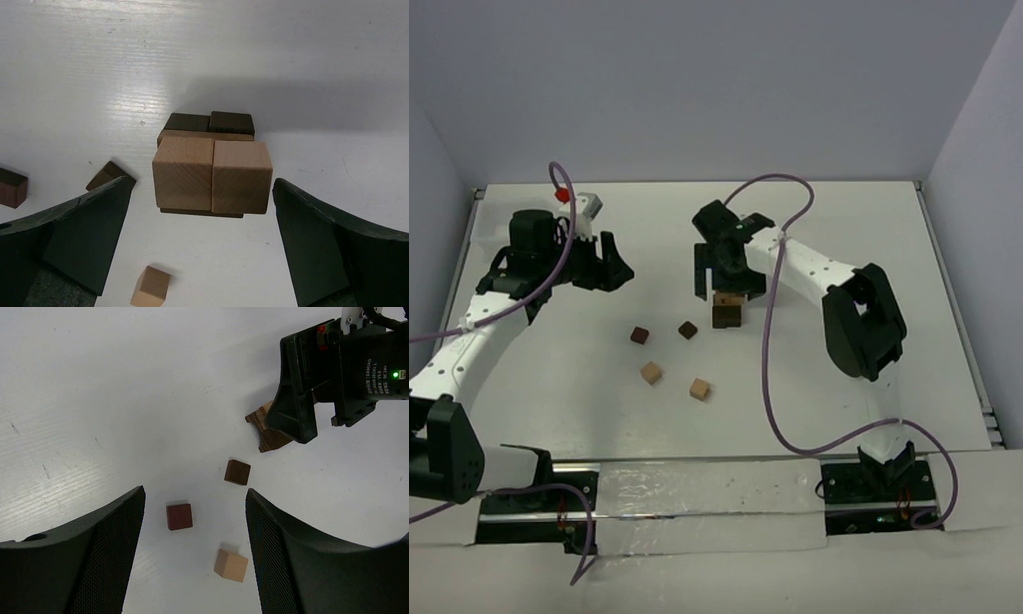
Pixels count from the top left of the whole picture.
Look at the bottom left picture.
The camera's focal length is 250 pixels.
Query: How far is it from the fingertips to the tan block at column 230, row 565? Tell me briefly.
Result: 20 cm, roughly.
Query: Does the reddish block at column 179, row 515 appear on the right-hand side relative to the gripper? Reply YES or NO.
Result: NO
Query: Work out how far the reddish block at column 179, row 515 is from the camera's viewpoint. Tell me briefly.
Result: Roughly 31 cm.
